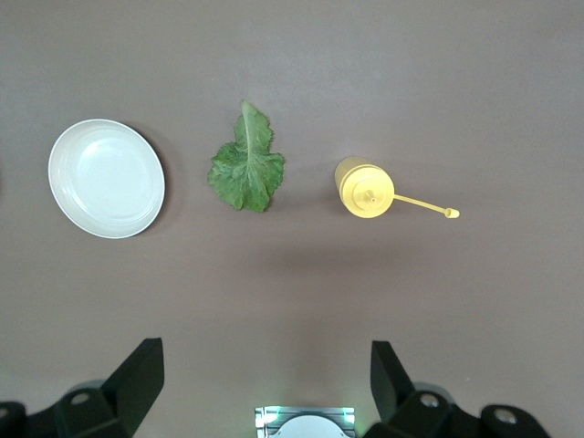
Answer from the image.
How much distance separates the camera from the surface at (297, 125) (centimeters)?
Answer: Approximately 56.4 centimeters.
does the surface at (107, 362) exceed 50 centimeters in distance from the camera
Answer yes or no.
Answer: Yes.
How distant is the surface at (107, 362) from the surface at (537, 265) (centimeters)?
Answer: Approximately 82.1 centimeters.
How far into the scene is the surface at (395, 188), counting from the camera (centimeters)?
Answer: Approximately 57.7 centimeters.
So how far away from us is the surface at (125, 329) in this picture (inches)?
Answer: Approximately 26.7 inches.
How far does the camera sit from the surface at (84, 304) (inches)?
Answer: Approximately 26.4 inches.
